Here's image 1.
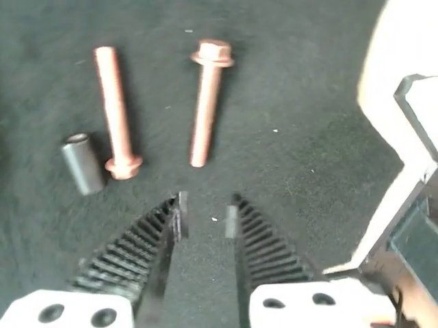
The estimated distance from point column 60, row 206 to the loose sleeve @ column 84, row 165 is 40 millimetres.
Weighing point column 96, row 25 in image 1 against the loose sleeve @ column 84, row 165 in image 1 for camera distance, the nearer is point column 96, row 25 in image 1.
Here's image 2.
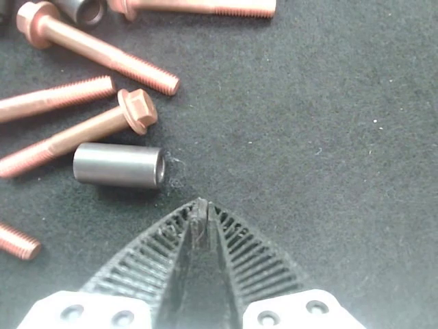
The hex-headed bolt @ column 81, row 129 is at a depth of 143 millimetres.
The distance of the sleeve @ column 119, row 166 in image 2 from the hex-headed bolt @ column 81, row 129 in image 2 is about 29 millimetres.
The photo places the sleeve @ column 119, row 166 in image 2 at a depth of 131 millimetres.
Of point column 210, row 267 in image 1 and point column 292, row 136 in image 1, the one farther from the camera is point column 210, row 267 in image 1.
